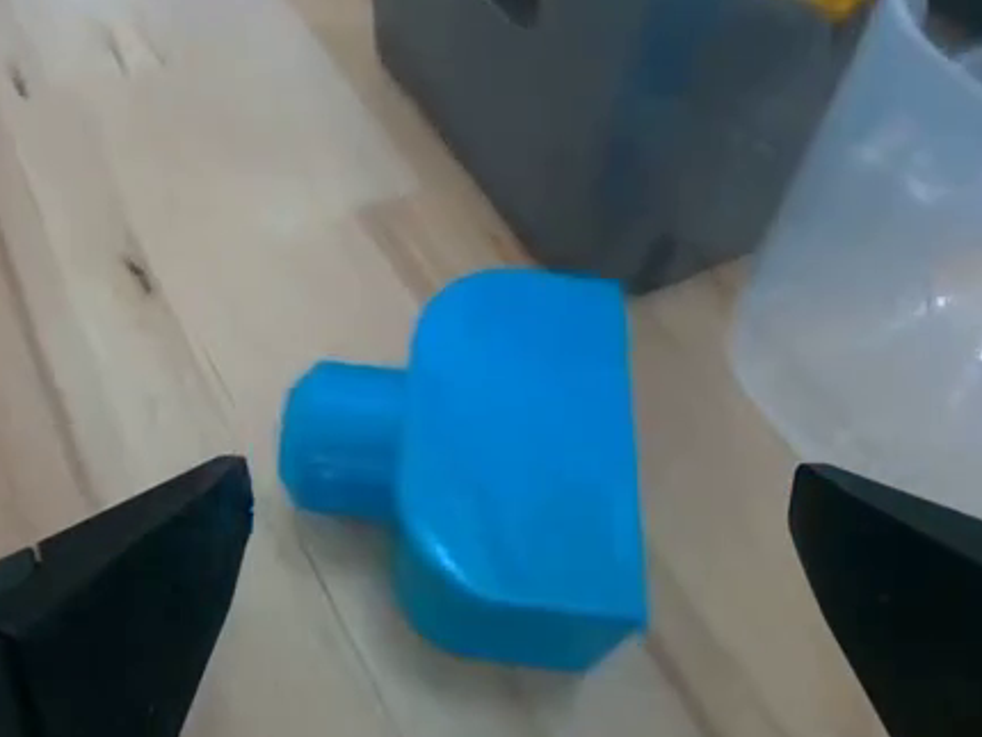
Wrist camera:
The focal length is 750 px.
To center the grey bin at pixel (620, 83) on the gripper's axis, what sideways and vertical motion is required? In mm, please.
18 millimetres right; 56 millimetres up
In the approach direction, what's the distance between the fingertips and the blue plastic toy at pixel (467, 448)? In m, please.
0.008 metres
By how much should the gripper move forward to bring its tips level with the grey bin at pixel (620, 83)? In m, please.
0.043 metres
